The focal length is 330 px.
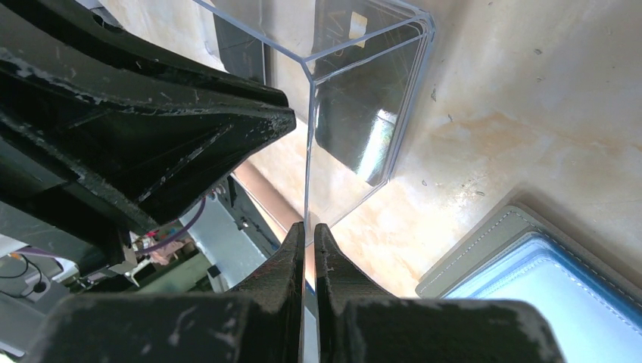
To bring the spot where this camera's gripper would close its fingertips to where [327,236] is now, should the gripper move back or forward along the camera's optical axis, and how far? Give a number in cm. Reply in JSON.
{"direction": "back", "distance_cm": 2.7}

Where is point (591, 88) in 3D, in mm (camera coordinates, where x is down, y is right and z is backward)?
(-28, 78, -94)

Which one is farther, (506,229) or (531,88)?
(506,229)

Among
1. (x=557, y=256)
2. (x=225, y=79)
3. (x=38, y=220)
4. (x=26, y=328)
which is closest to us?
(x=38, y=220)

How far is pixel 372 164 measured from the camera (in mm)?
166

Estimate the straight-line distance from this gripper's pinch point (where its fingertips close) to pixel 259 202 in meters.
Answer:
0.181

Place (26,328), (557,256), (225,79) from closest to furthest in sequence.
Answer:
(557,256) → (225,79) → (26,328)

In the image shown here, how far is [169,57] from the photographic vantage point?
0.411 ft

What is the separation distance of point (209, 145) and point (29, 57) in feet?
0.220

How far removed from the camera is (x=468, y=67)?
0.118 m

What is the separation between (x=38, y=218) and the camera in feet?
0.314

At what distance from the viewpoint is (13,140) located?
8.1 centimetres

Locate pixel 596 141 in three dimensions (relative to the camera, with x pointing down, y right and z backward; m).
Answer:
(-0.013, 0.085, -0.099)

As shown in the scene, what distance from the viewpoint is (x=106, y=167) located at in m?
0.110

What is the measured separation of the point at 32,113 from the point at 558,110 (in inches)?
5.96

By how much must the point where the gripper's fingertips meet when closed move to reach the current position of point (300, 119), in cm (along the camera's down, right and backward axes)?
(-6.3, -1.0, -6.9)

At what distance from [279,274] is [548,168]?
99 millimetres

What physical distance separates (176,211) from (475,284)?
142 mm

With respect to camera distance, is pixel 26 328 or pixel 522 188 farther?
pixel 26 328

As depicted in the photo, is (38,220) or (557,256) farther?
(557,256)

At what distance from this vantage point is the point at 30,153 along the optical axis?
0.085 metres

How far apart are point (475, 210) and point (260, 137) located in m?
0.103

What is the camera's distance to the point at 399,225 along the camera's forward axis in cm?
19.4

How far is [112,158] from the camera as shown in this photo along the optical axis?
115 mm

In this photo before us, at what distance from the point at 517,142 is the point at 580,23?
0.041 meters

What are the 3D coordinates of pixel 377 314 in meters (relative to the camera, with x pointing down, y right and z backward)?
(0.013, 0.006, -0.032)

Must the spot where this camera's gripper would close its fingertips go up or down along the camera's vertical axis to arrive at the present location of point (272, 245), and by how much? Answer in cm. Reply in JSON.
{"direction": "down", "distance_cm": 5.2}
